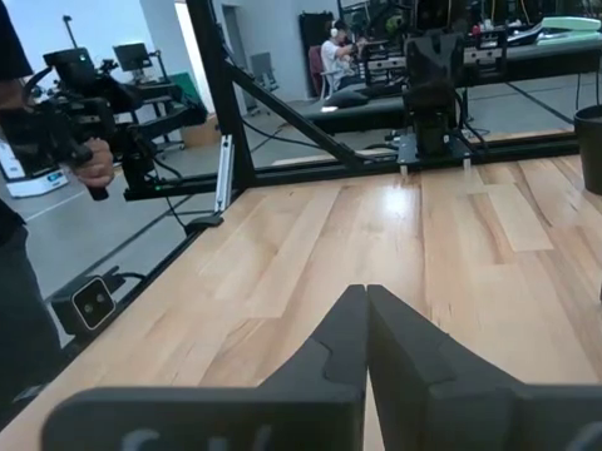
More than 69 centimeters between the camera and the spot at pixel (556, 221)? No.
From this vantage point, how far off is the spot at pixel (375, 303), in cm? 9.1 centimeters.
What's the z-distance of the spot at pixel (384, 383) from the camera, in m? 0.084 meters.
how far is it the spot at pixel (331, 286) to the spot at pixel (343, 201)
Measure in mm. 251 millimeters.
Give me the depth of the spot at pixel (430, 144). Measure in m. 0.708 meters.
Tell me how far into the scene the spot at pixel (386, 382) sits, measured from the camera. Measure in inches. 3.2 inches.
